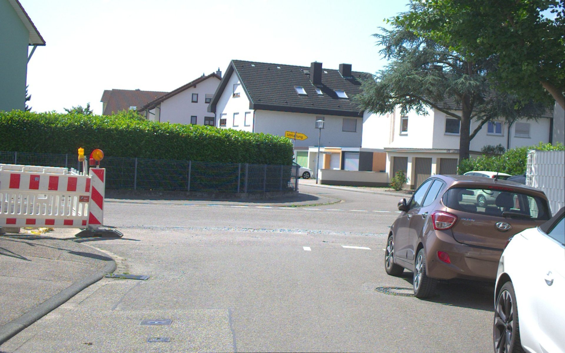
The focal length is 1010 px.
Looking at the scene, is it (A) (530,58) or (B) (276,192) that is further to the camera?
(B) (276,192)

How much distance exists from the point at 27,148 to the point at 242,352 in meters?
25.0

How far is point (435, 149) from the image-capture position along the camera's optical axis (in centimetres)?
6458

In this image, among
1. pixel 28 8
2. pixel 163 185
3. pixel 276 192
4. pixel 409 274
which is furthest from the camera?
pixel 28 8

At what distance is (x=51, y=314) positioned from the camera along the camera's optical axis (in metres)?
9.55

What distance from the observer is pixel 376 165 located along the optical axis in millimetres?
73379

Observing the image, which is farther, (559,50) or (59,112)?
(59,112)

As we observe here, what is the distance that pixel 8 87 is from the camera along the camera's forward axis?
43966mm

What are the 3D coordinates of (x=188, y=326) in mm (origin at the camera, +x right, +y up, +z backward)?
(-845, -1397, -9223)

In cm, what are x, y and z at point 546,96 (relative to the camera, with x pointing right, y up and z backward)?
(435, 125, -1655)

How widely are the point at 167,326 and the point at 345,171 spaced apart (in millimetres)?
58882

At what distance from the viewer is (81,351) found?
8.04m

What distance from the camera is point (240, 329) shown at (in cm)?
900

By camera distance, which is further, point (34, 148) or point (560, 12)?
point (34, 148)

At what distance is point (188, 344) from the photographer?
8467 millimetres

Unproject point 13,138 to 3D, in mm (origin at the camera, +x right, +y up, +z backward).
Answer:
(-8331, 1076, -31495)

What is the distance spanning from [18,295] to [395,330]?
3949mm

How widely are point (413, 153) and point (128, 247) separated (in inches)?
2045

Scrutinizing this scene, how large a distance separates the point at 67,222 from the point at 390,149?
57177mm

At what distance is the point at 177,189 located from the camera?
3454cm

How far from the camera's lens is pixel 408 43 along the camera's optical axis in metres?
57.3

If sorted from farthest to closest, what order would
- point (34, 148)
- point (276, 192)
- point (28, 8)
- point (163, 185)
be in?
point (28, 8) → point (276, 192) → point (163, 185) → point (34, 148)

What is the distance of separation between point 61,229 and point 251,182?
60.9ft
